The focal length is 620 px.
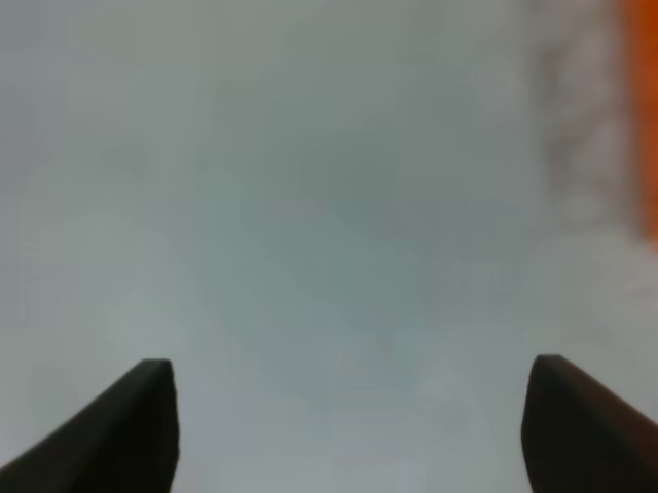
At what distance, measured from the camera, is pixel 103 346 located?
31.9 cm

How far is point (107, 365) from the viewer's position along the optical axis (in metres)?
0.322

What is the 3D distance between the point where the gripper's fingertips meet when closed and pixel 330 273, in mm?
181

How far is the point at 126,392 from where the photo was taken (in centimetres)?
10.4

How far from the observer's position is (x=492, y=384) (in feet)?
1.043

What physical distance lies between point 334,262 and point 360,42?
0.333 feet

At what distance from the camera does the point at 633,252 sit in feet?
0.971

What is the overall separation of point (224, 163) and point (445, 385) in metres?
0.156

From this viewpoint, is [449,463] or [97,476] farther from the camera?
[449,463]

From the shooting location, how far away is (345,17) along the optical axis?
271mm

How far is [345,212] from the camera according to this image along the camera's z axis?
0.968ft

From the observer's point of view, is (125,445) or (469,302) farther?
(469,302)

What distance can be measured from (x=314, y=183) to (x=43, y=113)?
127 mm

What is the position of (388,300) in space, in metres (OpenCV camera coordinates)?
(0.026, 0.025, 0.307)

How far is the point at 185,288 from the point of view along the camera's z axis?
1.013 ft

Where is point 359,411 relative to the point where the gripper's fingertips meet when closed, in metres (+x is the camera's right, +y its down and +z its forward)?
(0.009, 0.054, 0.201)

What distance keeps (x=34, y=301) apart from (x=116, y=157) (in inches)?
3.41

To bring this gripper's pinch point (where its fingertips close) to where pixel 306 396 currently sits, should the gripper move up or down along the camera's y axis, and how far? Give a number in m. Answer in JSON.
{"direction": "down", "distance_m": 0.046}

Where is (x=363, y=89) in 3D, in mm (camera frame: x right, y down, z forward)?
(13, -72, 279)

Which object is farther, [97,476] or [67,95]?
[67,95]

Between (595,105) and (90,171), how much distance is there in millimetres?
231

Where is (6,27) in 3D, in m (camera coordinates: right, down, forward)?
(-0.145, -0.099, 0.277)

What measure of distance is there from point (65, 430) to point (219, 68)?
215 millimetres

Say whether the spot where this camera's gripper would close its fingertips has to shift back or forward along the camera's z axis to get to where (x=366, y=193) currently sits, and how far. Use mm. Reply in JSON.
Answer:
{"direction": "forward", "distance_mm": 169}

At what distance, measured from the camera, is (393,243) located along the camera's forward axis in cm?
29.9
